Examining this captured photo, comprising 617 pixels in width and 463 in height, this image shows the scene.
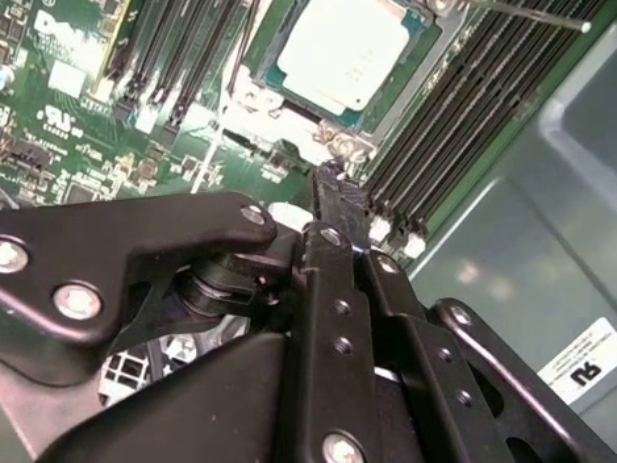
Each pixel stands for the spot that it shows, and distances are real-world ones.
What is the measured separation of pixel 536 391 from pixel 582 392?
63 millimetres

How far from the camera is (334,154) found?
23.3 centimetres

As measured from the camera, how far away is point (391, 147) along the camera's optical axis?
0.782 ft

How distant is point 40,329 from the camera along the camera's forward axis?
64mm

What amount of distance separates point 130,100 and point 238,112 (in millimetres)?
44

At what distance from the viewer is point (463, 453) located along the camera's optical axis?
75 millimetres

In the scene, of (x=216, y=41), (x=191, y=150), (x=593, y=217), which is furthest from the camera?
(x=191, y=150)

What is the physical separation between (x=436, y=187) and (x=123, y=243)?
0.189m

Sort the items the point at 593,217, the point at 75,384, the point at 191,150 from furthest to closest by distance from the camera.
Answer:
the point at 191,150, the point at 593,217, the point at 75,384

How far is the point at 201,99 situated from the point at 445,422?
180 millimetres

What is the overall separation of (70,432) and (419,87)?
0.658 feet

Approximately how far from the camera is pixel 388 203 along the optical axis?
249mm

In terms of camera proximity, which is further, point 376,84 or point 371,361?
point 376,84

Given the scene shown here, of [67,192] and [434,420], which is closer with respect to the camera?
[434,420]

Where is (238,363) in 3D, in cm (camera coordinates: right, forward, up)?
(-1.1, 8.1, -2.0)

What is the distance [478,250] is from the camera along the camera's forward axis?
234mm

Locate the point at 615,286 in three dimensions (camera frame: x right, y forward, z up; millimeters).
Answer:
(96, 165, -17)

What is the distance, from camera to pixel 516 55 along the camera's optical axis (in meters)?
0.217

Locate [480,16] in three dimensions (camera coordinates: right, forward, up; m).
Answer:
(0.069, 0.211, 0.087)

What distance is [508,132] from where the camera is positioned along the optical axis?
0.778ft

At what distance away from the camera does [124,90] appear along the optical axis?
0.677 ft

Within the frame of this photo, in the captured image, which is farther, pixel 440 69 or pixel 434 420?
pixel 440 69

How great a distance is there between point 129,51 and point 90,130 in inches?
1.74
